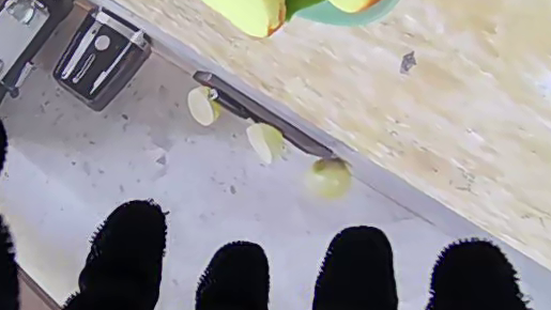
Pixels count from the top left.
The estimated depth of the spot at (117, 189) from the camera is 65.2 centimetres.
The estimated depth of the spot at (427, 99) from the camera is 38.0 centimetres.
The estimated depth of the spot at (121, 19) from the camera is 70.4 centimetres.
The estimated depth of the spot at (219, 220) from the camera is 63.0 centimetres.
The estimated depth of the spot at (391, 52) from the camera is 35.1 centimetres.
The estimated depth of the spot at (177, 79) from the camera is 68.2 centimetres.
